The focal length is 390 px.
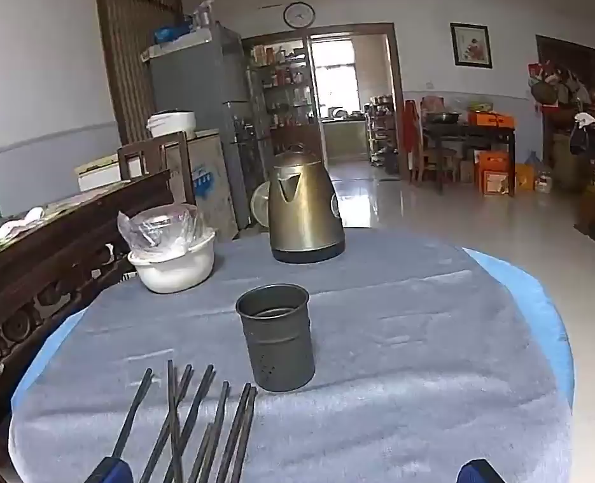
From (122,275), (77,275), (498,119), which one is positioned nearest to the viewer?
(77,275)

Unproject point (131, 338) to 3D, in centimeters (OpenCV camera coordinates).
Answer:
(-27.0, 14.6, 58.1)

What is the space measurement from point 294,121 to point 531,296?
14.924 feet

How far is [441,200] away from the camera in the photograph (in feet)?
11.790

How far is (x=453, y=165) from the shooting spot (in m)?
4.279

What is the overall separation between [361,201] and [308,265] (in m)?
3.037

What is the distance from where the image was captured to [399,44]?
13.714ft

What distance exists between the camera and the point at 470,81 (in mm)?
4155

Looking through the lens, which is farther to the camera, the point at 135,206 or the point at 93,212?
the point at 135,206

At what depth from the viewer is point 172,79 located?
295.0 cm

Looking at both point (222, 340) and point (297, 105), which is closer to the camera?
point (222, 340)

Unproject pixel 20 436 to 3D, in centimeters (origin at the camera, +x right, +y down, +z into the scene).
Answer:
(-36.9, 22.8, 37.1)

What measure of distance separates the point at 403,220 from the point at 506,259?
101.8 cm

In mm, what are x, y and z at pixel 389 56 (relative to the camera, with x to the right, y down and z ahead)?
(1069, -2303, 4289)

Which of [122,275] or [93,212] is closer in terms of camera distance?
[93,212]

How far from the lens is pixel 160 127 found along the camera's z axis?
96.07 inches

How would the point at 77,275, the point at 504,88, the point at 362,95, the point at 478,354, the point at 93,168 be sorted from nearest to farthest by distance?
the point at 478,354
the point at 77,275
the point at 93,168
the point at 504,88
the point at 362,95

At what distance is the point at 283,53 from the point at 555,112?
11.156 ft

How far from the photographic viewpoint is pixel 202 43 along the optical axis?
2826mm

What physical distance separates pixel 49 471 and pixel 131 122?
2.847 meters

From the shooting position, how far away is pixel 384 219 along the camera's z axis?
10.264 feet

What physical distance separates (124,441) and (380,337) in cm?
34.7

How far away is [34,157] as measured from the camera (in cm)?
173.0
